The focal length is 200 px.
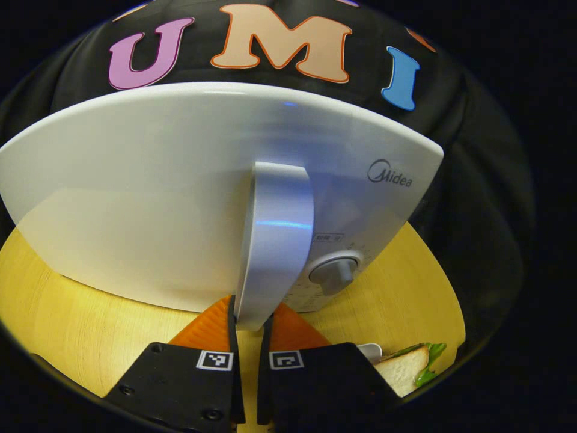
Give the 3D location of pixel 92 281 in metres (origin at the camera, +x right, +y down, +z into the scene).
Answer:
(-0.230, 0.092, 0.125)

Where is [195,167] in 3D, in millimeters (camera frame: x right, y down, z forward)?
(-37, -23, 69)

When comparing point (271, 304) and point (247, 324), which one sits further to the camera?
point (247, 324)

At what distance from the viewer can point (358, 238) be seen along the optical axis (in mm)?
115

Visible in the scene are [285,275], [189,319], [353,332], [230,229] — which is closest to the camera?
[285,275]

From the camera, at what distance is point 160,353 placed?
47 mm

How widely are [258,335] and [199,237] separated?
163 mm

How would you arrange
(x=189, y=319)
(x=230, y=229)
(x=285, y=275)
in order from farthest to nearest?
(x=189, y=319), (x=230, y=229), (x=285, y=275)

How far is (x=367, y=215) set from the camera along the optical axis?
0.102 meters

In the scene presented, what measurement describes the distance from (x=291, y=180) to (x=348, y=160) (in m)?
0.031

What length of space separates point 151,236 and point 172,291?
81 mm

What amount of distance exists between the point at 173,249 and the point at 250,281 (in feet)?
0.219

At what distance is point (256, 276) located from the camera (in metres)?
0.061

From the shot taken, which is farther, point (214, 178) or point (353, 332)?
point (353, 332)

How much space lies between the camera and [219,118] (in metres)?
0.058

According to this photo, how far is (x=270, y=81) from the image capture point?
1.205 ft

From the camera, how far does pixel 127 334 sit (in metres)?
0.121

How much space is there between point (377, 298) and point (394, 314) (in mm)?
49

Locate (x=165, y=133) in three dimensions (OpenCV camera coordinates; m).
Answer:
(-0.045, -0.038, 0.057)

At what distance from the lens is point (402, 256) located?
371 mm

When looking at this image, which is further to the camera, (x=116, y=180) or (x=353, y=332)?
(x=353, y=332)

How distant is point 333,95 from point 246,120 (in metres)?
0.489

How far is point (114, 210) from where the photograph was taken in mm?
74
